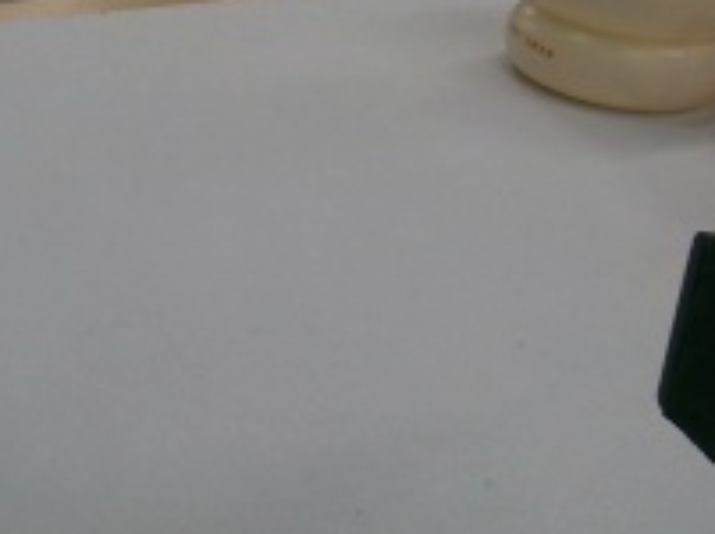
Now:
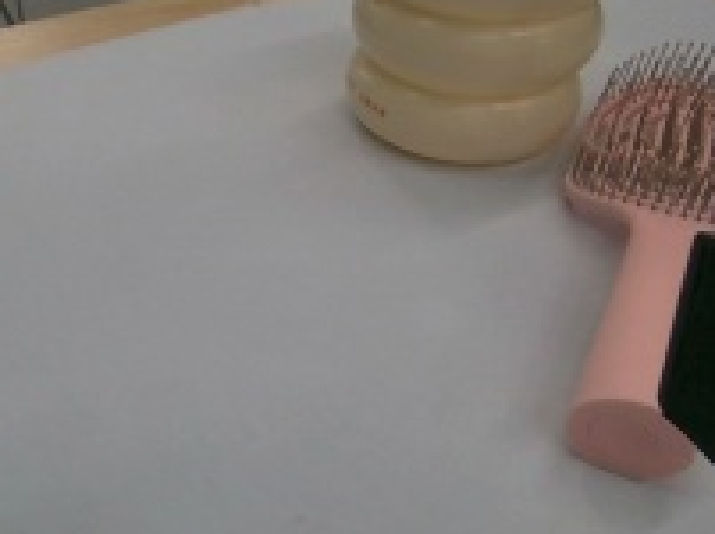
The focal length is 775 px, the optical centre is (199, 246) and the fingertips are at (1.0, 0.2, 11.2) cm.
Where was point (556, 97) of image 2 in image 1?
out of view
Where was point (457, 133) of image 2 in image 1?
[628, 75]
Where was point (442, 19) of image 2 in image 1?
out of view
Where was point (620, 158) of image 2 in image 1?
out of view
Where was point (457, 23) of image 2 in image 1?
out of view
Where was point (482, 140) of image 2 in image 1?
[651, 84]
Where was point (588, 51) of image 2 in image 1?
out of view
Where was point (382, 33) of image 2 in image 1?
out of view
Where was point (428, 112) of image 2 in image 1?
[601, 52]
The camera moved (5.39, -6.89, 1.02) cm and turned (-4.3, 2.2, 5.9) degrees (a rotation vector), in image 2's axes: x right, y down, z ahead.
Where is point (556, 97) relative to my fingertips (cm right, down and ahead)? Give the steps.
Same point in image 1: out of view, so can't triangulate
Estimated depth ≈ 31.9 cm
Right of the camera = (x - centre x) * depth / focal length = (556 - 199) * 31.9 / 775 = 14.7 cm
Down from the camera = (y - centre y) * depth / focal length = (97 - 246) * 31.9 / 775 = -6.1 cm
Offset = (right, down, depth) - fingertips = (14.7, -6.1, 31.9) - (1.0, 0.2, 11.2) = (13.7, -6.3, 20.7) cm
Would closing now pinch that exact spot? no
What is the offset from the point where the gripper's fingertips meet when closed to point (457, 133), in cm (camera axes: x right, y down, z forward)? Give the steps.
Same point in image 1: (628, 75)
Lens distortion: small
With the camera's turn undone = (628, 75) rotated by (4.3, -2.2, -5.9) degrees = (576, -25)
Disparity in y = -25 - 133 = -158 px
Pixels from centre = -25 - 246 = -271 px
Depth = (focal length * move down - pixels from centre * move ahead) / disparity = (775 * (-6.89) - (-271) * 1.02) / (-158) = (-5339.75 - (-276.42)) / (-158) = -5063.33 / (-158) = 32.0 cm
Right of the camera = (x - centre x) * depth / focal length = (457 - 199) * 32.0 / 775 = 10.7 cm
Down from the camera = (y - centre y) * depth / focal length = (133 - 246) * 32.0 / 775 = -4.7 cm
Offset = (right, down, depth) - fingertips = (10.7, -4.7, 32.0) - (1.0, 0.2, 11.2) = (9.7, -4.9, 20.8) cm
Would closing now pinch that exact spot? no
